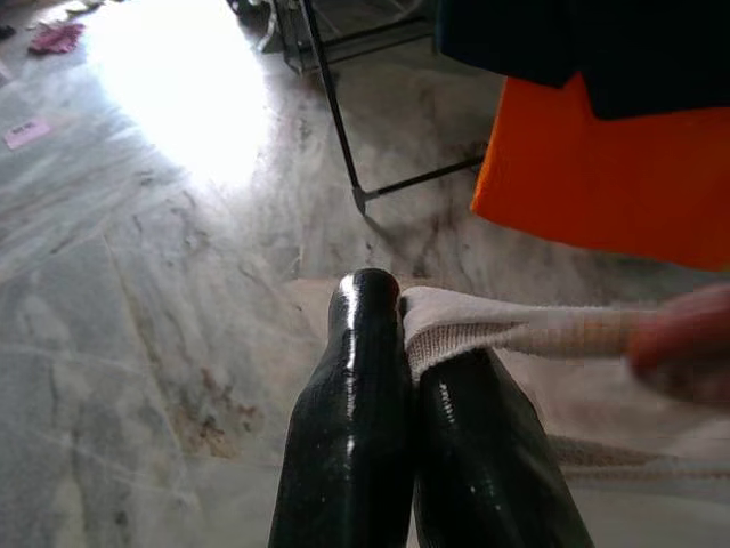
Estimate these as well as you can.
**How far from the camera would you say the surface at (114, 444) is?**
80 cm.

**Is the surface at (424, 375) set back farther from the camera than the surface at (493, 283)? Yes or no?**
No.

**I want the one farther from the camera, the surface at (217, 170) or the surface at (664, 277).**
The surface at (217, 170).

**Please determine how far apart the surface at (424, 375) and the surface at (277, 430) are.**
78 cm.

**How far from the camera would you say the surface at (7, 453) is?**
82 cm.

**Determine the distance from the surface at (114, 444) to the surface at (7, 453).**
20 cm.

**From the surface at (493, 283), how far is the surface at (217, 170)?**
77 cm.

